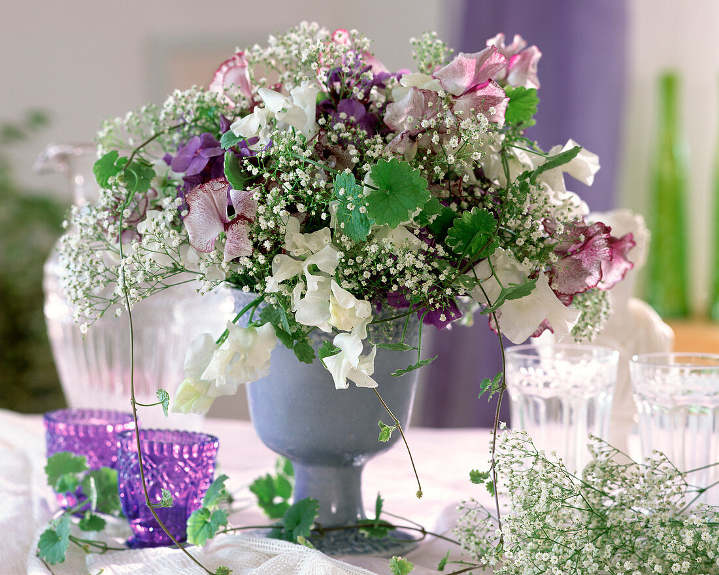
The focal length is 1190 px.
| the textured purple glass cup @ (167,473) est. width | 6 cm. |
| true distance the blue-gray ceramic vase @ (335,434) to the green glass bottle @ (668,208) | 114 cm. |
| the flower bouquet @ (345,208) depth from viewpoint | 67 cm. |
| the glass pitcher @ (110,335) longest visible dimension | 25 cm. |
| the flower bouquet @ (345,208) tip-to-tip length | 33 cm. |
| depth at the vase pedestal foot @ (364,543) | 80 cm. |
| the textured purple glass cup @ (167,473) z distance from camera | 78 cm. |
